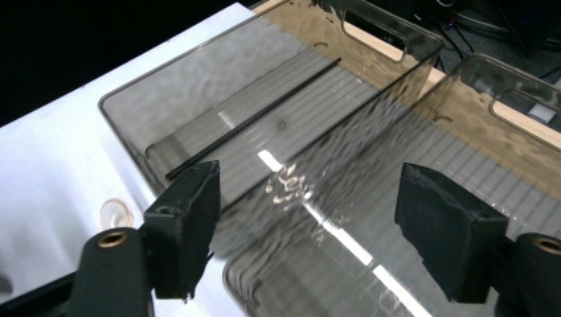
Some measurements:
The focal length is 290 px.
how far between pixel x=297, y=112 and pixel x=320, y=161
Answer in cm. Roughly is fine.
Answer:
10 cm.
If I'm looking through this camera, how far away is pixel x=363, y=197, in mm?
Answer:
253 mm.
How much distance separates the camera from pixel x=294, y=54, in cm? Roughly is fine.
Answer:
36 cm.
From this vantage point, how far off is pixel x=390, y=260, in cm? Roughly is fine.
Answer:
22 cm.
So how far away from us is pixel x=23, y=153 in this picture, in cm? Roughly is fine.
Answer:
32 cm.
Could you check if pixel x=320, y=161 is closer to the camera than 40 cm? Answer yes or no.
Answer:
Yes.
